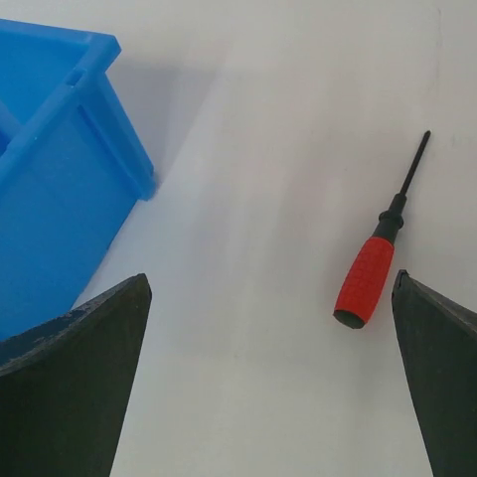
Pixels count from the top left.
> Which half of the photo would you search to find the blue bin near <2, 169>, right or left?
left
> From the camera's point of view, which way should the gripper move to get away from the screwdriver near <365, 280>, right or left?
left
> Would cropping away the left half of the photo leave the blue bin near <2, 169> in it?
no
